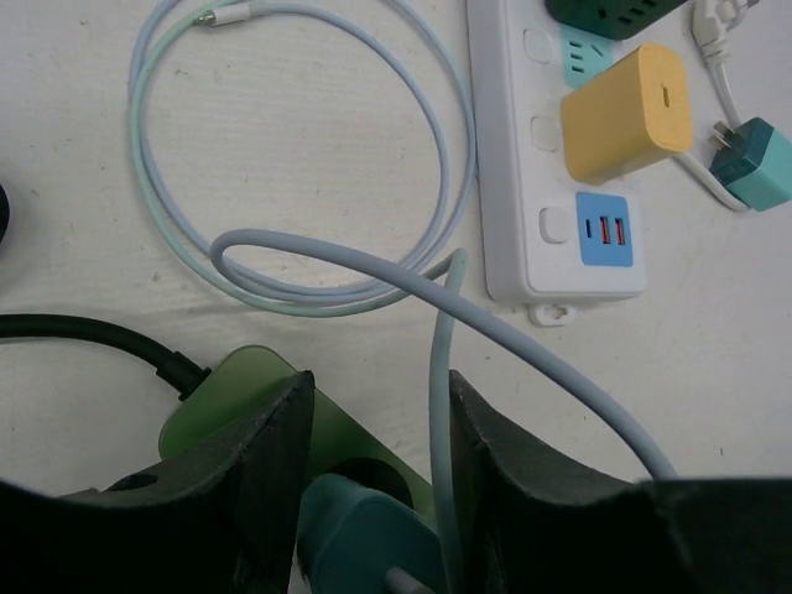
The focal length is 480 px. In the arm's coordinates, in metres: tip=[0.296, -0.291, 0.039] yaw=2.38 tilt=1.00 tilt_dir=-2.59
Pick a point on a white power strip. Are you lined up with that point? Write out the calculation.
White power strip: pixel (500, 186)
Going straight down, the gripper lands at: (339, 374)
Gap right in the picture ~ 0.066 m
Gap up in the picture ~ 0.080 m
Picture right, in the arm's axes = (cos(yaw), sin(yaw)) = (cos(2.38), sin(2.38)) = (-0.724, 0.690)
Picture up, in the arm's axes = (-sin(yaw), cos(yaw)) = (-0.690, -0.724)
Move = gap right * picture right + gap up * picture up = 0.066 * (-0.724, 0.690) + 0.080 * (-0.690, -0.724) = (-0.103, -0.012) m
New position = tip + move = (0.296, -0.291) + (-0.103, -0.012) = (0.193, -0.303) m
Length of the move = sqrt((-0.103)**2 + (-0.012)**2) = 0.104 m
Lined up (within 0.02 m)? 0.104 >= 0.02, so no
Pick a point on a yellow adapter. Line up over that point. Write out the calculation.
Yellow adapter: pixel (624, 113)
Going straight down, the gripper lands at: (339, 374)
Gap right in the picture ~ 0.097 m
Gap up in the picture ~ 0.101 m
Picture right, in the arm's axes = (cos(yaw), sin(yaw)) = (cos(2.38), sin(2.38)) = (-0.724, 0.690)
Picture up, in the arm's axes = (-sin(yaw), cos(yaw)) = (-0.690, -0.724)
Move = gap right * picture right + gap up * picture up = 0.097 * (-0.724, 0.690) + 0.101 * (-0.690, -0.724) = (-0.140, -0.006) m
New position = tip + move = (0.296, -0.291) + (-0.140, -0.006) = (0.156, -0.297) m
Length of the move = sqrt((-0.140)**2 + (-0.006)**2) = 0.140 m
Lined up before moving (within 0.02 m)? 0.140 >= 0.02, so no
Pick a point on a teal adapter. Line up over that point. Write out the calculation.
Teal adapter: pixel (756, 163)
Going straight down, the gripper lands at: (339, 374)
Gap right in the picture ~ 0.257 m
Gap up in the picture ~ 0.122 m
Picture right, in the arm's axes = (cos(yaw), sin(yaw)) = (cos(2.38), sin(2.38)) = (-0.724, 0.690)
Picture up, in the arm's axes = (-sin(yaw), cos(yaw)) = (-0.690, -0.724)
Move = gap right * picture right + gap up * picture up = 0.257 * (-0.724, 0.690) + 0.122 * (-0.690, -0.724) = (-0.270, 0.089) m
New position = tip + move = (0.296, -0.291) + (-0.270, 0.089) = (0.026, -0.202) m
Length of the move = sqrt((-0.270)**2 + 0.089**2) = 0.284 m
Lined up before moving (within 0.02 m)? 0.284 >= 0.02, so no
